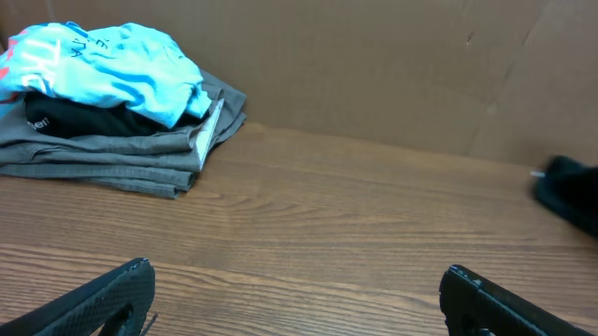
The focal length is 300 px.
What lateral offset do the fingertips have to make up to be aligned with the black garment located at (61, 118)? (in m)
Something like 0.273m to the left.
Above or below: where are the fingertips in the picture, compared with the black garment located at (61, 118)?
In the picture, the fingertips are below the black garment located at (61, 118).
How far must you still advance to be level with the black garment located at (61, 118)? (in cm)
Approximately 26.3cm.
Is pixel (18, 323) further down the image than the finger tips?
Yes.
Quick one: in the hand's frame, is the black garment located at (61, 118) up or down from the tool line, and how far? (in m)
Move the gripper 0.027m down.
